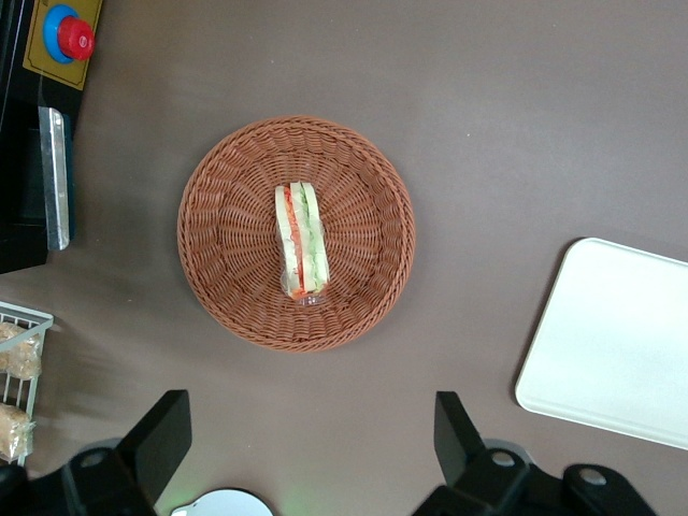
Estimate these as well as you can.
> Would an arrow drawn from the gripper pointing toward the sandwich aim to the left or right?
left
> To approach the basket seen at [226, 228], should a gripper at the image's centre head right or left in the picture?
left
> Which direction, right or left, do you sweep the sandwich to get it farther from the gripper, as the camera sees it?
left
